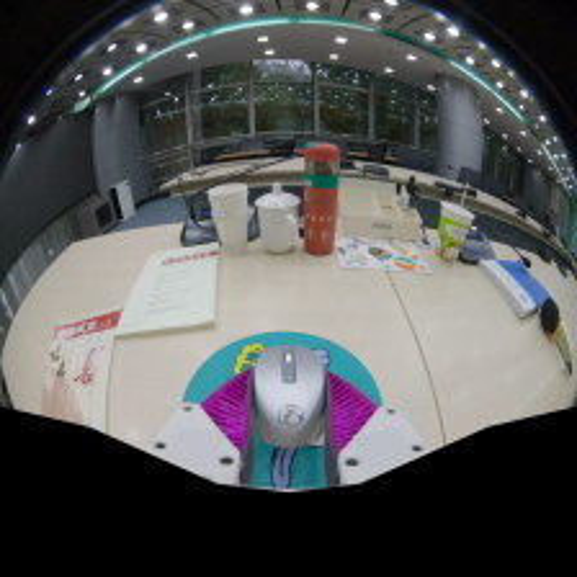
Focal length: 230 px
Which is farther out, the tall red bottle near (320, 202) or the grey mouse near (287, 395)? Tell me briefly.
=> Probably the tall red bottle.
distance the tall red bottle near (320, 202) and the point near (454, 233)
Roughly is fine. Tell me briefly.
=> About 0.30m.
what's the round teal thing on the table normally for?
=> It's a mouse pad, used to give a computer mouse a smooth surface to slide on.
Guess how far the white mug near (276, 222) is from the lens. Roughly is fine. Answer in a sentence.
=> It's roughly 0.41m from the lens.
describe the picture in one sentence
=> A fisheye view of a gripper with magenta fingers around a silver computer mouse on a teal mat, with cups, a bottle and papers on a pale table in a large meeting room.
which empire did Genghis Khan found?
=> the Mongol Empire
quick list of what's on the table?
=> mouse, mat, papers, cups, red bottle, box, stickers or printed sheet, blue and white box, brush-like item
